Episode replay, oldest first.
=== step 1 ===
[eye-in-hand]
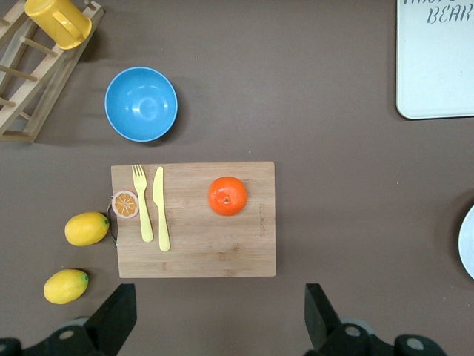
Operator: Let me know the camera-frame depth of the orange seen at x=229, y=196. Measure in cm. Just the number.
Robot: 52.7
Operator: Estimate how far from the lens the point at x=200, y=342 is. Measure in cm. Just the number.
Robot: 63.1
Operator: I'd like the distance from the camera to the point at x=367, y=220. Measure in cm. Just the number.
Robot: 59.3
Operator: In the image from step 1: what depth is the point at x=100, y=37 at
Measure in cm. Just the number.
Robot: 56.7
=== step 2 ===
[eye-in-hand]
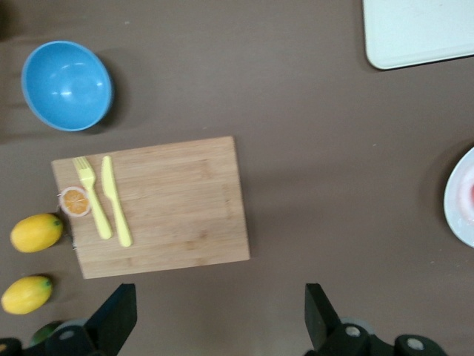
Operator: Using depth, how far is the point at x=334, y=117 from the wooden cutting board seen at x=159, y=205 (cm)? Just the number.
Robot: 35.4
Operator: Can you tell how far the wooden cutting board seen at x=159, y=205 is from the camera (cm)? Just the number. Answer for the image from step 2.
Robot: 53.0
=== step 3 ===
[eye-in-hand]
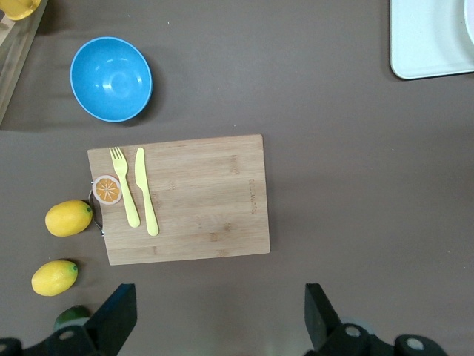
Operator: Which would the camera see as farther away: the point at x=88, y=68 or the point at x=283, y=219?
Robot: point at x=283, y=219
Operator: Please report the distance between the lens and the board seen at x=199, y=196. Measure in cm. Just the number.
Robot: 55.7
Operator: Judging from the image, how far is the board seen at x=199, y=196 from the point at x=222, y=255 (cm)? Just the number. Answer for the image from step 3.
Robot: 13.0
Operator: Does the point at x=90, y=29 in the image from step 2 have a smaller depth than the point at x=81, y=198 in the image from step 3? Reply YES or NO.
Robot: YES
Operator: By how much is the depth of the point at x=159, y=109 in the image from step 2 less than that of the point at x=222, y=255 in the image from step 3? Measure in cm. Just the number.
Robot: 7.7
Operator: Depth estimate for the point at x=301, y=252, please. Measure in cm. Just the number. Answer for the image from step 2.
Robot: 56.5
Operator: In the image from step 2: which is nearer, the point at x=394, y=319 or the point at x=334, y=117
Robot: point at x=334, y=117
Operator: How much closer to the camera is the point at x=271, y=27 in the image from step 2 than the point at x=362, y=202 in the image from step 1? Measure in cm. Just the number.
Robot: 11.1
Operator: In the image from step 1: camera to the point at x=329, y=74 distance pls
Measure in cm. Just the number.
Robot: 56.4
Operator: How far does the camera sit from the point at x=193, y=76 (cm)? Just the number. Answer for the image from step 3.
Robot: 52.5
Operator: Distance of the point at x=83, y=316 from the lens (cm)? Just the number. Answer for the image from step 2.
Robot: 59.7
